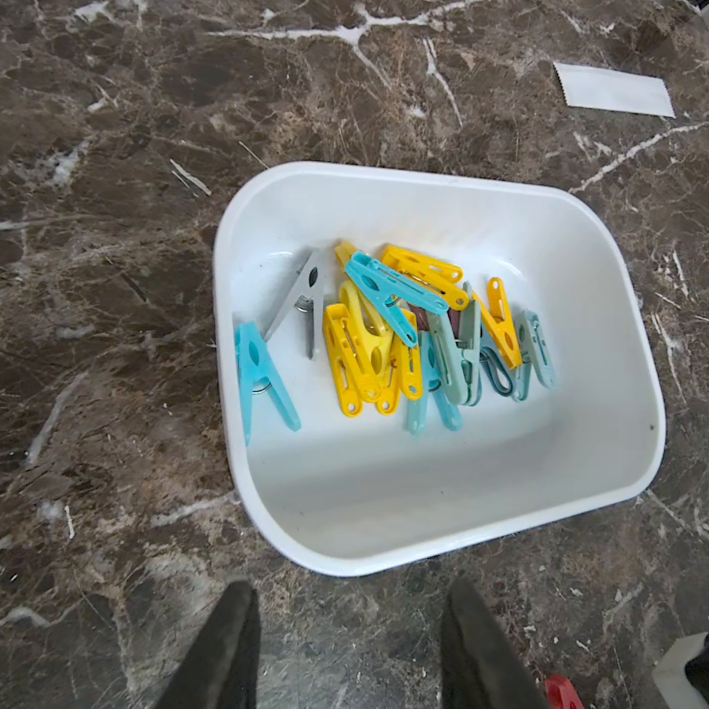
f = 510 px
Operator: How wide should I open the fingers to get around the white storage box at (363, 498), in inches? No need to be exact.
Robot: Roughly 6 in.
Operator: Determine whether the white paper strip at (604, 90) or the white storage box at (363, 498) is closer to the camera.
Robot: The white storage box.
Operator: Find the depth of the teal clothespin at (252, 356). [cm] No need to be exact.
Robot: Roughly 25 cm.
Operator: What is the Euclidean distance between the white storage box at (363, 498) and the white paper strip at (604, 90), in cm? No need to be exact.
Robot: Roughly 41 cm.
